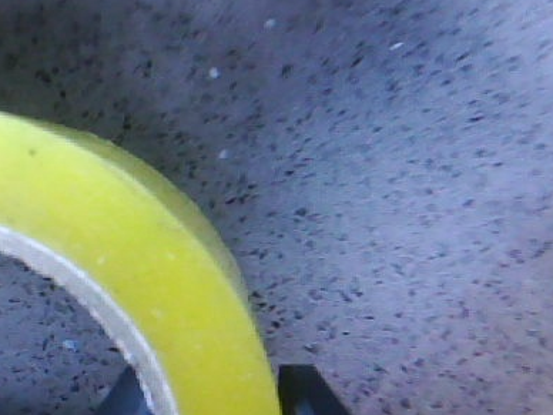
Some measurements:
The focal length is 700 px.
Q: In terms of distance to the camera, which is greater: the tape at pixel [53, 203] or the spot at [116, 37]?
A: The spot at [116, 37].
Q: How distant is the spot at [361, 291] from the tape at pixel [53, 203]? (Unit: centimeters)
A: 11.5 cm.
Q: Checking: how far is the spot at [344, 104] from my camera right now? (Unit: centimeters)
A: 18.4 cm.
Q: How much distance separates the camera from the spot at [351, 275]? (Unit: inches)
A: 7.3 in.
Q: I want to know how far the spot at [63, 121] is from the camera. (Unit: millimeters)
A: 167 mm.
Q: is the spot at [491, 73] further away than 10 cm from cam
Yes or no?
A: Yes.
